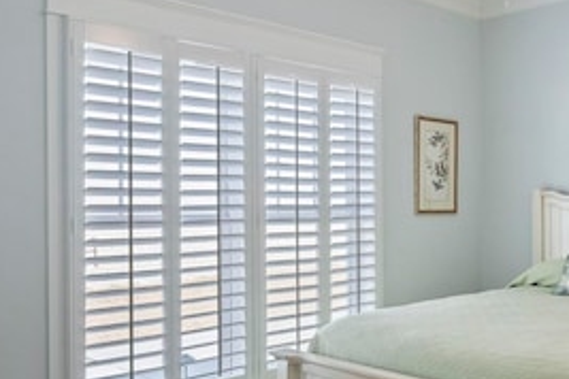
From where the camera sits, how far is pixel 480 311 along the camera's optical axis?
10.8 feet

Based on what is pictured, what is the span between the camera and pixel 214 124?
12.0 feet

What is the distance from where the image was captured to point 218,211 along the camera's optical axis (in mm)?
3664

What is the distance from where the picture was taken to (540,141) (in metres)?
4.68

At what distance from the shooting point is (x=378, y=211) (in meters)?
4.38

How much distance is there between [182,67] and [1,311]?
1.38 metres

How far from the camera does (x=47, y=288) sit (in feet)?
10.7

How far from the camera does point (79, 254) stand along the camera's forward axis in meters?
3.30

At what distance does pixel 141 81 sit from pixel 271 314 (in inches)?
54.4

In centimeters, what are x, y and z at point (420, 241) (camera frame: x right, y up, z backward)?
(95, -36, -464)

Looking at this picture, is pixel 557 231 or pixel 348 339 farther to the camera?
pixel 557 231

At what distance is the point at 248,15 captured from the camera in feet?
12.7

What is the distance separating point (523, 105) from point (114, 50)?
2.84 meters

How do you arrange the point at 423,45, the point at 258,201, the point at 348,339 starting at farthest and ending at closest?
the point at 423,45, the point at 258,201, the point at 348,339

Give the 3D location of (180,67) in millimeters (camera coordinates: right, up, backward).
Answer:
(-481, 597, -3595)

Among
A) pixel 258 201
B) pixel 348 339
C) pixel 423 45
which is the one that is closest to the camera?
pixel 348 339

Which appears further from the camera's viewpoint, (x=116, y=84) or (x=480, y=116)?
(x=480, y=116)

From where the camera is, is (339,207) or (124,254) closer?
(124,254)

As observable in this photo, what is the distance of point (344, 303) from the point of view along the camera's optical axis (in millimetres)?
4181

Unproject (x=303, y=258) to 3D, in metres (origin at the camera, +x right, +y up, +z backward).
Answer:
(0.13, -0.40, -3.99)

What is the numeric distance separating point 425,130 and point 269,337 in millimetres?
1813

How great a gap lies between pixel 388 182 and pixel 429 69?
0.91m

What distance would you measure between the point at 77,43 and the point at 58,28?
92 millimetres
